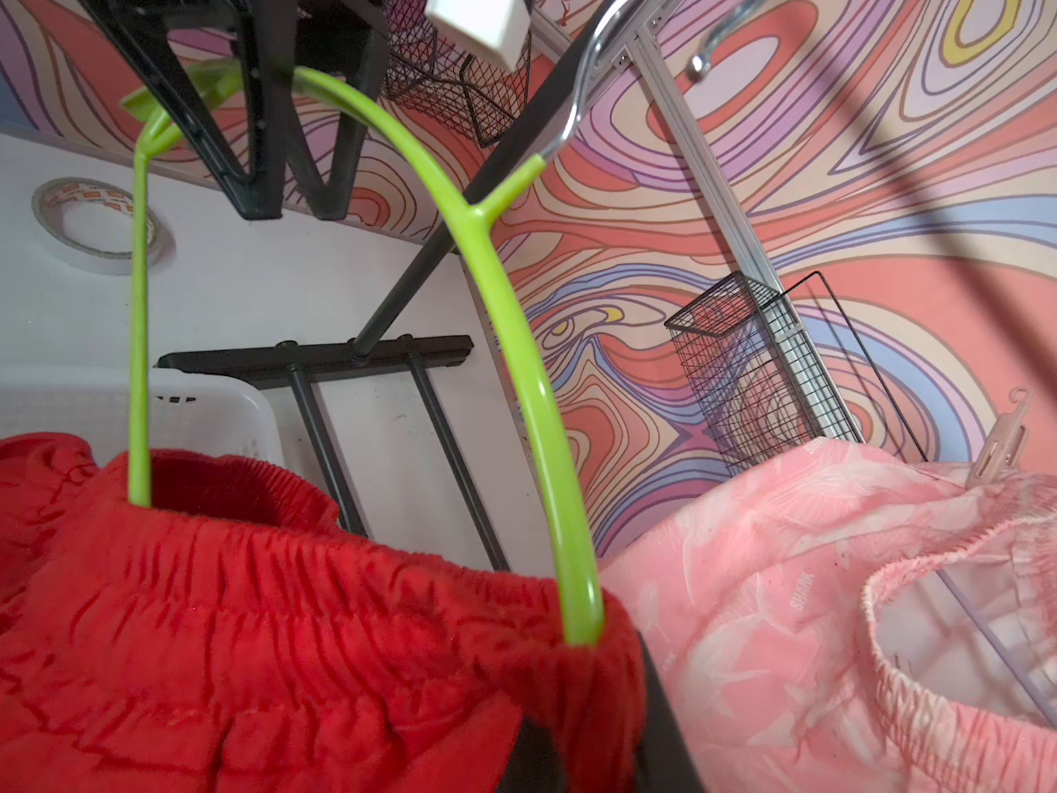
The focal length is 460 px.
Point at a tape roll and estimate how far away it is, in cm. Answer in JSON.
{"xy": [64, 201], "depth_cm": 46.0}
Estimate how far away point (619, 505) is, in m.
0.733
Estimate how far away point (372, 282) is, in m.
0.703
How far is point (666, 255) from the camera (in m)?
0.684
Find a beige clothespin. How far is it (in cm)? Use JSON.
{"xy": [1004, 446], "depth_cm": 32.7}
